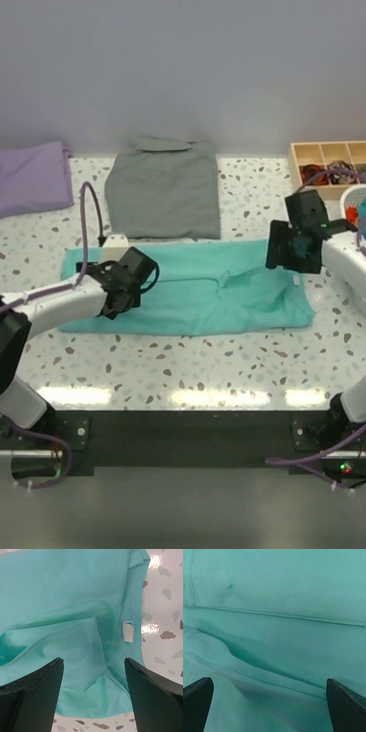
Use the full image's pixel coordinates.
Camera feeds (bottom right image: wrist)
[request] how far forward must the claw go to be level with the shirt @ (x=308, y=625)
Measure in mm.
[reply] 43 millimetres
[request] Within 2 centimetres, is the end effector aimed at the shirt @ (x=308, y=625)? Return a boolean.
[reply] false
